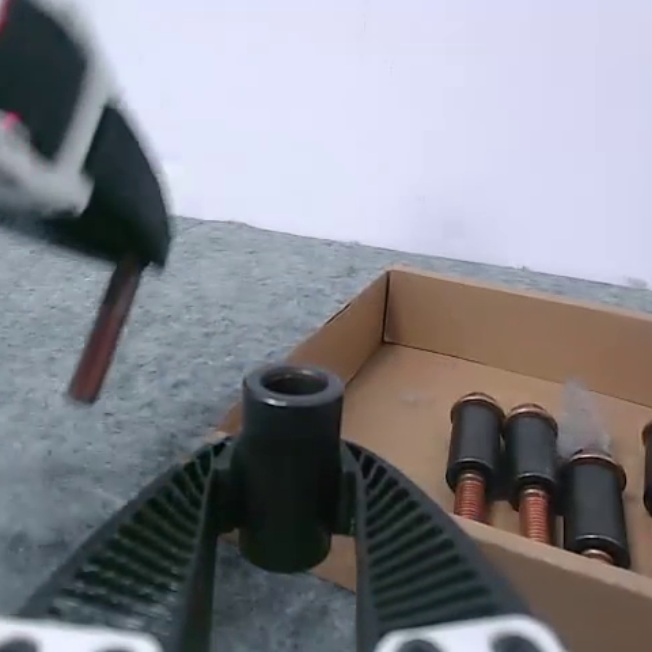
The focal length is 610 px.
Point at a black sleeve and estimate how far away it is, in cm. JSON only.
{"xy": [288, 463], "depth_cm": 10.6}
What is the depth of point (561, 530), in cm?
19.7
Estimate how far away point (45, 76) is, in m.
0.138
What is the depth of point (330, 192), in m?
0.460
